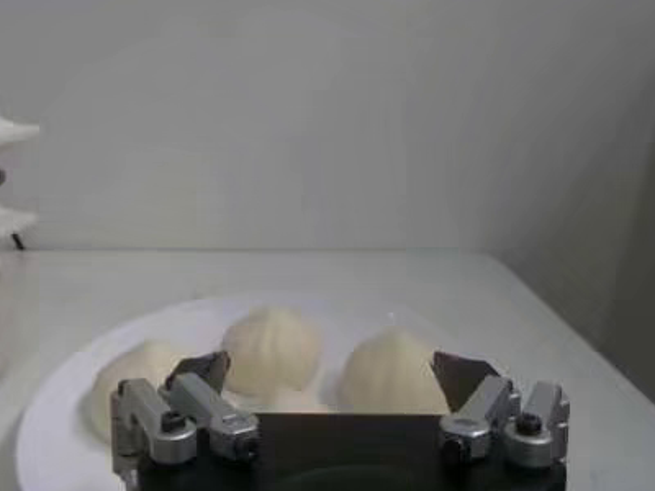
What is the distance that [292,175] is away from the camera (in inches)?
26.74

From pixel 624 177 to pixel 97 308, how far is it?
26.15 inches

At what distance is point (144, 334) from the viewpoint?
44.1cm

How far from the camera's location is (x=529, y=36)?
642 mm

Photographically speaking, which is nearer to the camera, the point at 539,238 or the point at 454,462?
the point at 454,462

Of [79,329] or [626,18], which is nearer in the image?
[79,329]

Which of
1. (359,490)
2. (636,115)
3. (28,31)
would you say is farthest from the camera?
(636,115)

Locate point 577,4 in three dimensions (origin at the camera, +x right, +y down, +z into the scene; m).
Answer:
(0.293, -0.284, 0.633)

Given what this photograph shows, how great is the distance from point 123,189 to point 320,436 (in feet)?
1.94

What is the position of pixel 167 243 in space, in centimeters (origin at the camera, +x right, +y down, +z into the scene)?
(-21.1, -0.3, 69.7)

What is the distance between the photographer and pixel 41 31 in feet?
1.98

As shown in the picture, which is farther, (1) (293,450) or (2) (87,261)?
(2) (87,261)

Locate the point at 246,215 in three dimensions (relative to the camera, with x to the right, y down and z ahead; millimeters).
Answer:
(-106, -39, 692)

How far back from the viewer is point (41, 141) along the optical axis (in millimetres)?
644

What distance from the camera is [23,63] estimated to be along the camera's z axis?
0.61 m

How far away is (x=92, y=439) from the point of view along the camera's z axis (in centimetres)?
34.1

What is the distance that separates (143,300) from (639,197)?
2.104 ft

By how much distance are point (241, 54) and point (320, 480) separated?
576 mm

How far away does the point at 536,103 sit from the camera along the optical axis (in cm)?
67.0

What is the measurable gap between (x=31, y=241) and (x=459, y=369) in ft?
2.13

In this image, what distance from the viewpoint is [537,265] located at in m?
0.74

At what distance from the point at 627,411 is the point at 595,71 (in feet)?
1.38

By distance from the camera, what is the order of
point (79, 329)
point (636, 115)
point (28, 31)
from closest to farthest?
point (79, 329) < point (28, 31) < point (636, 115)
